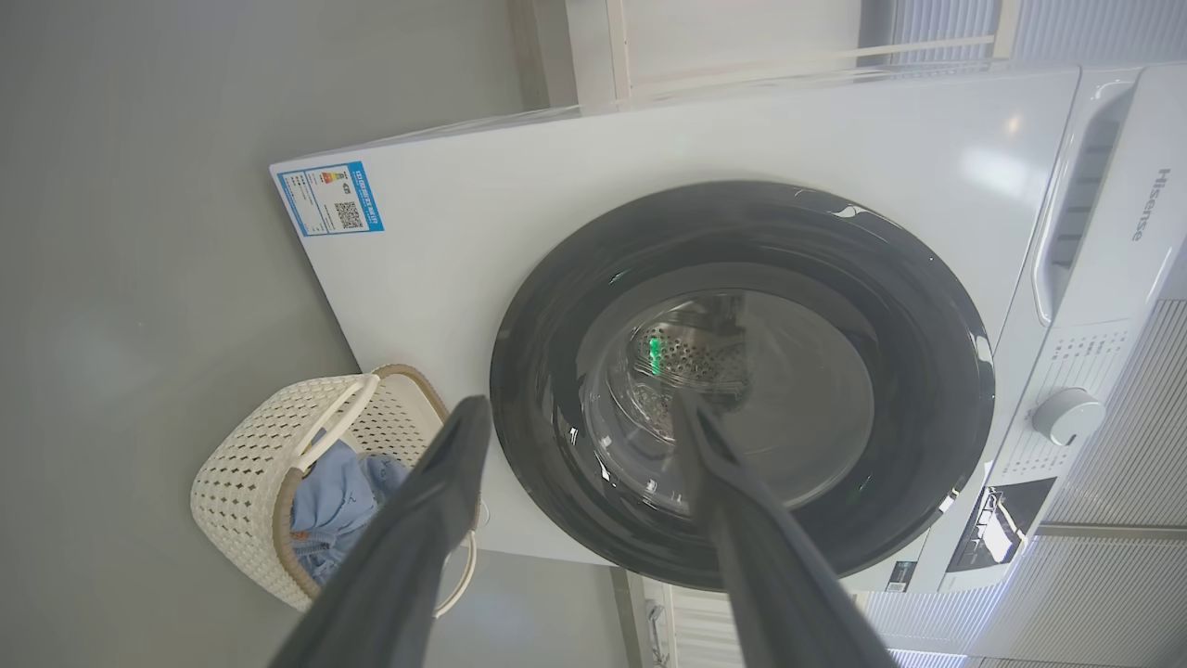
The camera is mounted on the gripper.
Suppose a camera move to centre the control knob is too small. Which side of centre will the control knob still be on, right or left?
right
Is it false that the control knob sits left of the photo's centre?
yes
